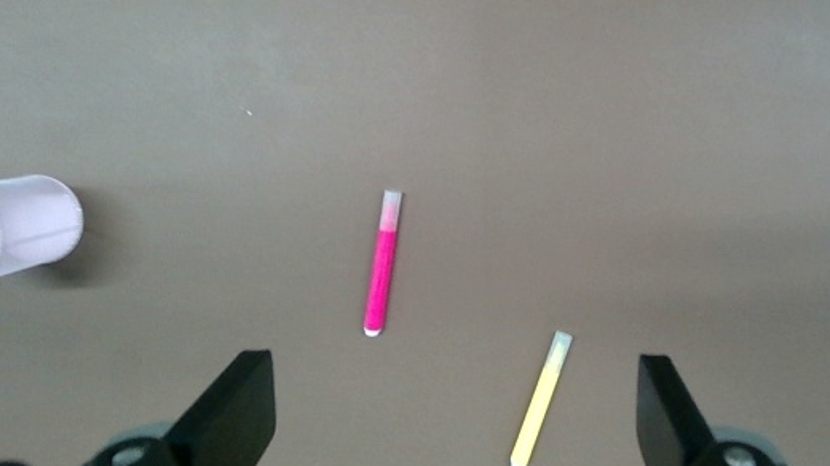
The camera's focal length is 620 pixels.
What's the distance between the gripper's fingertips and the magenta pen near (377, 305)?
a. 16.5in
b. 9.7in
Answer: a.
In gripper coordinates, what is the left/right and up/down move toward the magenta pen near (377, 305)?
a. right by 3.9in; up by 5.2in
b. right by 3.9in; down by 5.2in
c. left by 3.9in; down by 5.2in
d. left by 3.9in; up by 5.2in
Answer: c.
